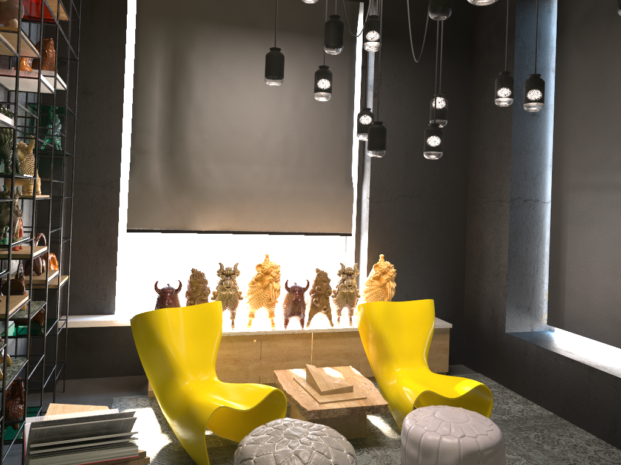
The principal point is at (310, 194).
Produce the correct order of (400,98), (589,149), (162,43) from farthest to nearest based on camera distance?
(400,98) → (162,43) → (589,149)

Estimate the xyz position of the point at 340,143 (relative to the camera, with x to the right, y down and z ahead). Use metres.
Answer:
(0.30, -0.51, 5.43)

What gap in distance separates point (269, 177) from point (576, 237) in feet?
9.30

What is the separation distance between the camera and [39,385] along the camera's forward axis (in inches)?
172

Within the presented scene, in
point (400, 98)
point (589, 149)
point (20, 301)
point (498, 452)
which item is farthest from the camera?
point (400, 98)

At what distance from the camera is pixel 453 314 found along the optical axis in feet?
18.2

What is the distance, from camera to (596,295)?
4484 mm

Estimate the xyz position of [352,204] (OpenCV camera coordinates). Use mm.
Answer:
(429, 109, 5459)

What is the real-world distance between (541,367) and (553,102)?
7.96 ft

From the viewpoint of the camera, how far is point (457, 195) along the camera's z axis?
556 centimetres

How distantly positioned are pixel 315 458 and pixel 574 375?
2.45 metres

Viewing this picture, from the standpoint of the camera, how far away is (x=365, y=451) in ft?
11.6

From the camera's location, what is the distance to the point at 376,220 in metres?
5.30

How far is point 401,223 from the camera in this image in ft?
17.7

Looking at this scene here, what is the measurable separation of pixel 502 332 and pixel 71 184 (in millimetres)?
4020

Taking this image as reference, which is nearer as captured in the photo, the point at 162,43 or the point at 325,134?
the point at 162,43

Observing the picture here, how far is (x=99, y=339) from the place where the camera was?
478 cm

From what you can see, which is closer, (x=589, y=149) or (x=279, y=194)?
(x=589, y=149)

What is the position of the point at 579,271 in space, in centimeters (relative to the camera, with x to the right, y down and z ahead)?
(234, 68, 467)

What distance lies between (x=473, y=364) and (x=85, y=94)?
14.8ft

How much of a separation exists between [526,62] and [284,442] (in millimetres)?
3966

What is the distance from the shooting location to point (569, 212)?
480cm

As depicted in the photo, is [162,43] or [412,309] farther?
[162,43]
